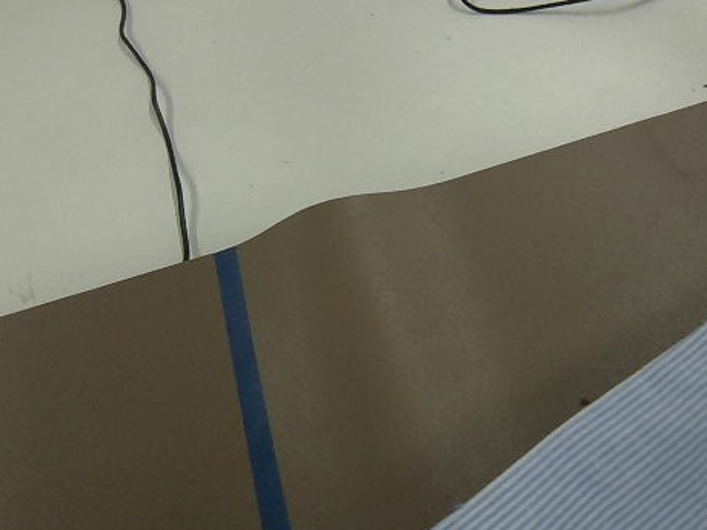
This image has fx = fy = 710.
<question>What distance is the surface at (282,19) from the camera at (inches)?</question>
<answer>Approximately 22.2 in</answer>
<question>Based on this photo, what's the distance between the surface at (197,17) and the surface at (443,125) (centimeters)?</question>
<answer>Approximately 23.9 cm</answer>
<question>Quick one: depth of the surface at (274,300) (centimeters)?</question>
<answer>Approximately 30.6 cm</answer>
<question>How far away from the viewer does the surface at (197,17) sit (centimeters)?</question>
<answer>Approximately 58.4 cm</answer>
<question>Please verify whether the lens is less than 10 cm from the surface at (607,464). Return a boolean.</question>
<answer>False</answer>
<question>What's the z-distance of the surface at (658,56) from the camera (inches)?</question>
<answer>Approximately 18.7 in</answer>
